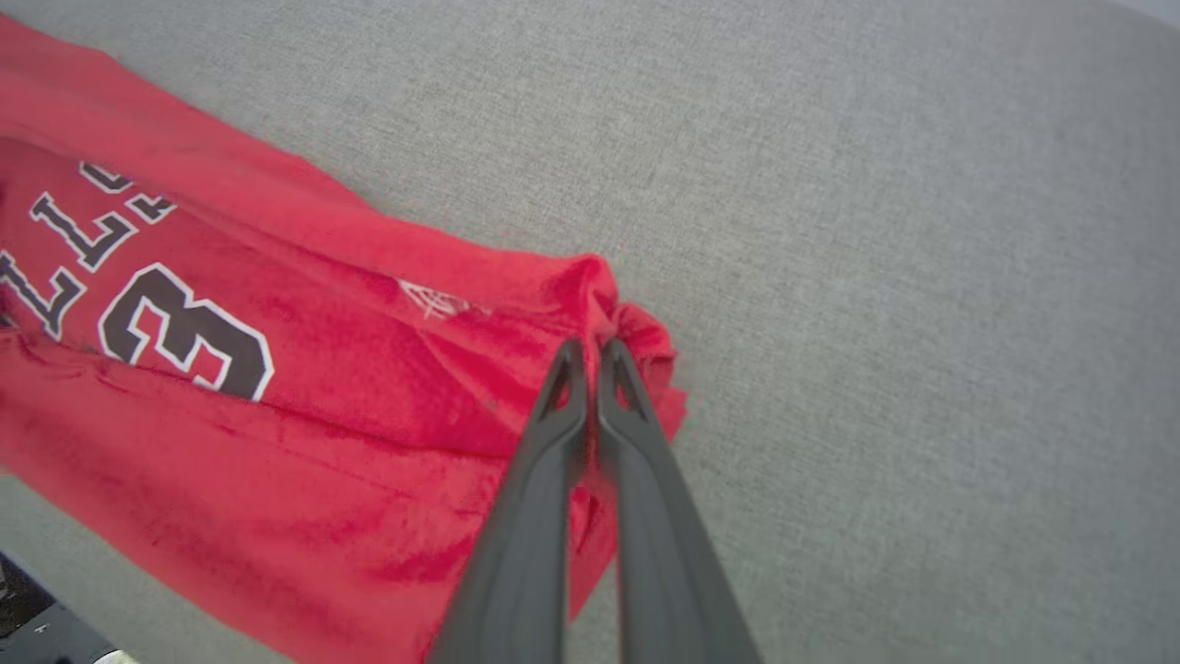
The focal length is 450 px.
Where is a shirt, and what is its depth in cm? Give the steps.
Position in the image: (276, 369)
Opposite edges: (187, 596), (351, 192)
Size in pixels = sqrt((351 - 187)^2 + (596 - 192)^2) = 436 px
True size ≈ 15.7 cm
Depth = focal length * true size / size in pixels = 450 * 15.7 / 436 = 16.2 cm
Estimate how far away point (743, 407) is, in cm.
15.7
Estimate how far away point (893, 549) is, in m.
0.145
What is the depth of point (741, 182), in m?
0.181
